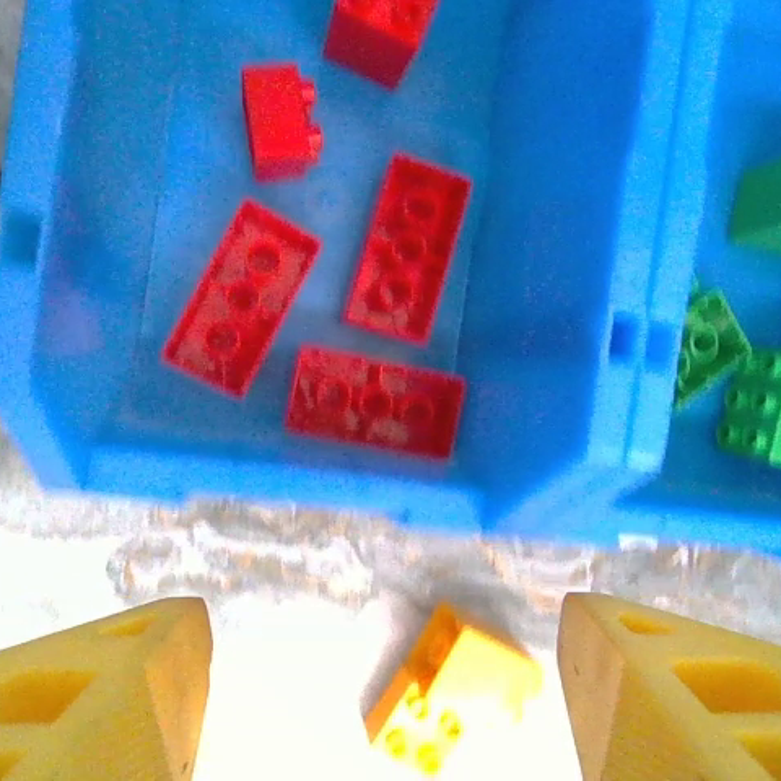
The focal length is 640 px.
From the wrist camera's view, which side of the red lego at pixel (220, 342) faces away from the gripper: right or left?
1: right
2: left
2

Are both of these false from the camera's view: 'the green brick at pixel (776, 394) is right of the gripper' and 'the gripper is left of the green brick at pixel (776, 394)'?
1: yes
2: no
2

Should I advise someone starting from the green brick at pixel (776, 394) to search to the right in the image for the red lego at pixel (220, 342)?
1: yes
2: no
2

